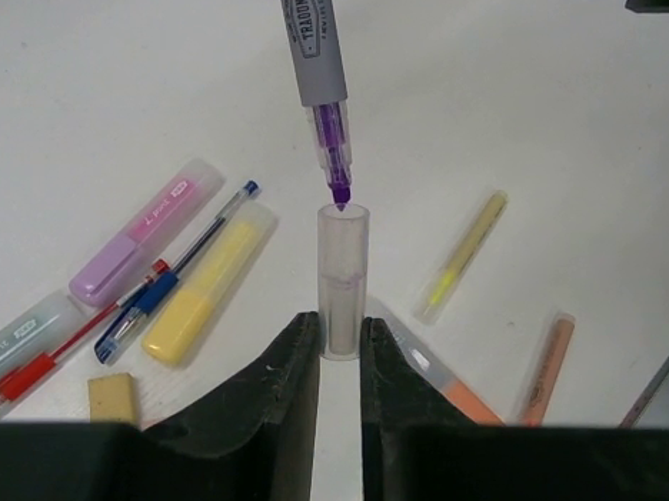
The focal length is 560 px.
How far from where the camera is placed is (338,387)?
335 mm

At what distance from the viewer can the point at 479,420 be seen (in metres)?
0.330

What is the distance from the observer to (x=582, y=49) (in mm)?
483

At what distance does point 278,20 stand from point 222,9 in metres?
0.045

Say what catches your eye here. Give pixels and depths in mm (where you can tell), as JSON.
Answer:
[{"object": "clear cap", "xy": [343, 270]}, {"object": "purple highlighter", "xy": [308, 13], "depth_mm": 118}]

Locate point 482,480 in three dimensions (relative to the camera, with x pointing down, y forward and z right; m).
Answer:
(0.013, 0.031, 0.008)

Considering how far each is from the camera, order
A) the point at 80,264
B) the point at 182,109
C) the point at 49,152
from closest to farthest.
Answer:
1. the point at 80,264
2. the point at 49,152
3. the point at 182,109

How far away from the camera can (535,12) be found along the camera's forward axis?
496 millimetres

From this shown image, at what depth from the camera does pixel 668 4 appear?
116 millimetres

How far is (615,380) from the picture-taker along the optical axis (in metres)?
0.354

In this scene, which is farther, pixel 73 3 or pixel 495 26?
pixel 495 26

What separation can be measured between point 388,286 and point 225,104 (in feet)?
0.590

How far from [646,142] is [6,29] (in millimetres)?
502

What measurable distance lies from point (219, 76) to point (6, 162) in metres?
0.156

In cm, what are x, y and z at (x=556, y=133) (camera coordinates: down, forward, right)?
(-9.3, 43.8, 17.7)

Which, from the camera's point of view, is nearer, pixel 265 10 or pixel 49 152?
pixel 49 152

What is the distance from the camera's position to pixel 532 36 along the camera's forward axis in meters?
0.482

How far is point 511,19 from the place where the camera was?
1.604 ft
